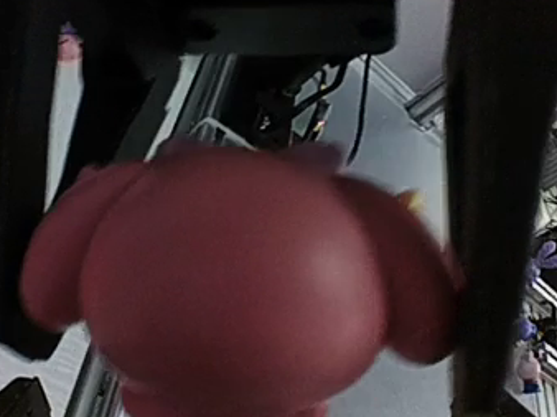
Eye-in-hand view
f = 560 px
What's the z-distance of the toy located at 238,284 from the camera? -> 2.3 in
Of the surface at 170,172 and the surface at 131,22, which is a longer way from the camera? -> the surface at 131,22
Which of the surface at 302,168 and the surface at 371,12 is at the greater distance from the camera? -> the surface at 371,12
Report the depth value at the surface at 9,116. -> 2.9 in
